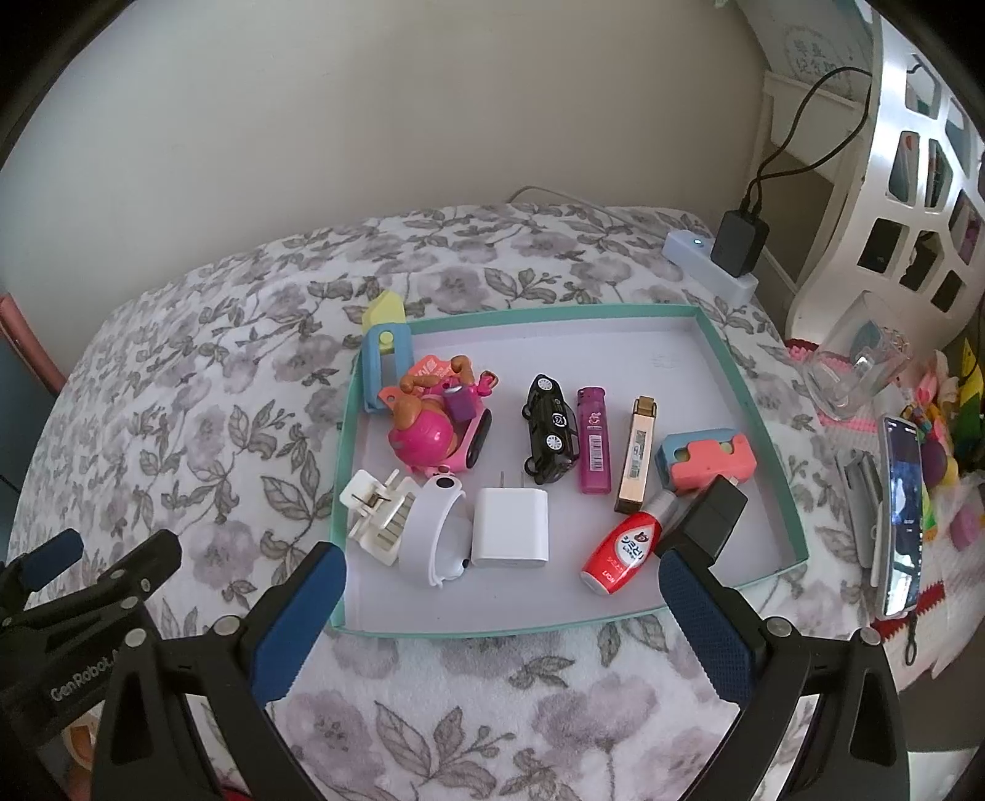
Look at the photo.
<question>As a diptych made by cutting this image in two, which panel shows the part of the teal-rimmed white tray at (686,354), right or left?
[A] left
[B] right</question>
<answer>B</answer>
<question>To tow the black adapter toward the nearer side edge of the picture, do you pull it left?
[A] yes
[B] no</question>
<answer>B</answer>
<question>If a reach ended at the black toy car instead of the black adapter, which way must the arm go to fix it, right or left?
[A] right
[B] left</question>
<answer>A</answer>
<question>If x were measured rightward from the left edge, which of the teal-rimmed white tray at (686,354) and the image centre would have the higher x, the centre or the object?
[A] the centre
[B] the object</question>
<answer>B</answer>
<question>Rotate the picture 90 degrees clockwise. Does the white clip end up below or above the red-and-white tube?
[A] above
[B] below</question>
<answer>A</answer>
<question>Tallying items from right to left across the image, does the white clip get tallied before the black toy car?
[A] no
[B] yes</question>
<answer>A</answer>
